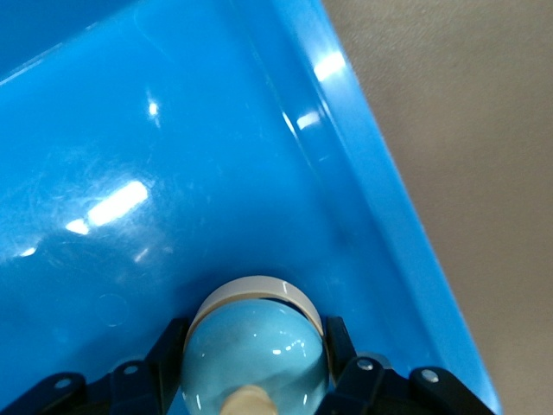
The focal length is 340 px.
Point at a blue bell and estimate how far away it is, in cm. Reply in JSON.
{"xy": [255, 350], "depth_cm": 11.9}
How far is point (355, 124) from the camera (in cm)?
11.5
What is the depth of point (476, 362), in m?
0.131
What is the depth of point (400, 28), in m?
0.140
